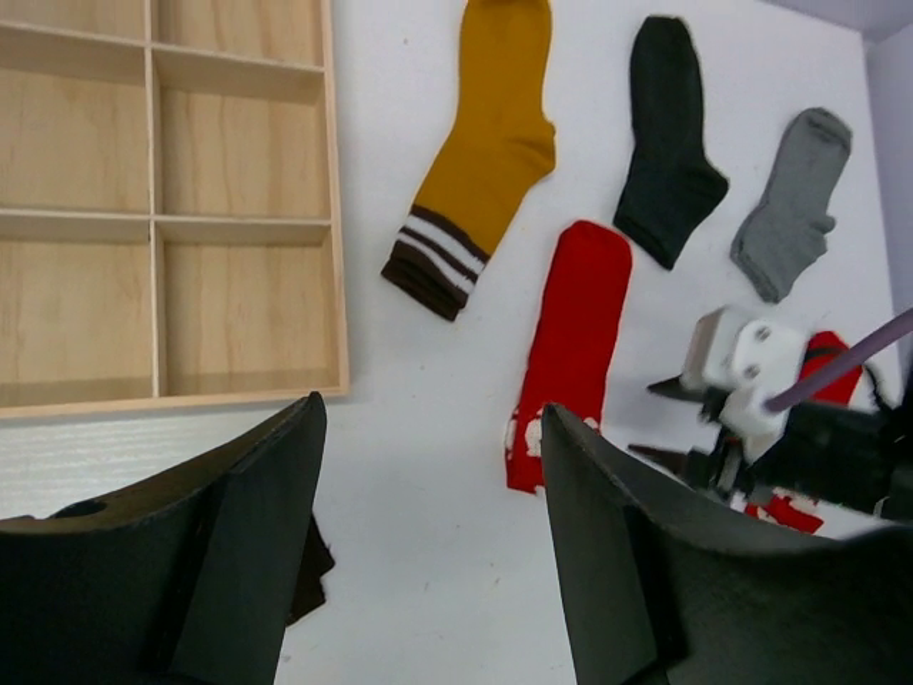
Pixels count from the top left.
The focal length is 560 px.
**To move the wooden tray located at 173,246 off the picture by the shortest route, should it be slid left or right?**
Left

**Is the red sock located at 572,350 inside a full-height crop that spans from the image's right edge to the gripper?**
Yes

**To approach the red sock located at 572,350 from its side facing away from the gripper, should you come in from the right or left, in the camera's view?**
Right

**Tapping the wooden tray located at 173,246 on its right edge sends it which way, toward the centre or away from the centre of the image?**
Away from the centre

